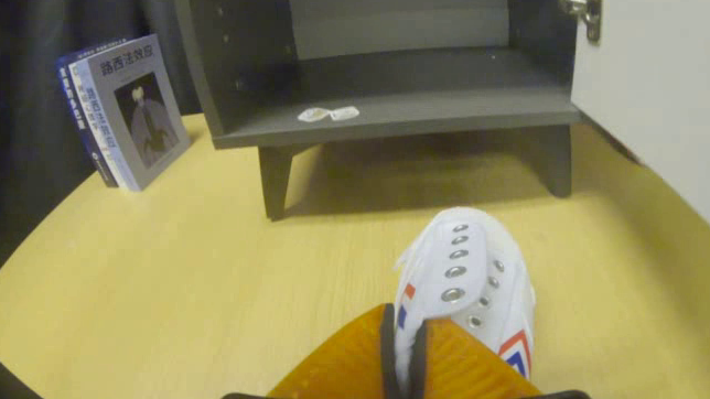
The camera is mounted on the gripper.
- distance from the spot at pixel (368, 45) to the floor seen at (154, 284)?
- 0.492 m
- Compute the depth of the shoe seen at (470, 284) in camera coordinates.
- 0.149 m
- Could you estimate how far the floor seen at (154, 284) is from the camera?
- 0.346 m
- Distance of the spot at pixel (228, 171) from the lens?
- 0.514 m
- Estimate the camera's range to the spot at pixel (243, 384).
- 0.244 m
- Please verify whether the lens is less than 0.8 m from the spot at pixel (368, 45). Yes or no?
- Yes
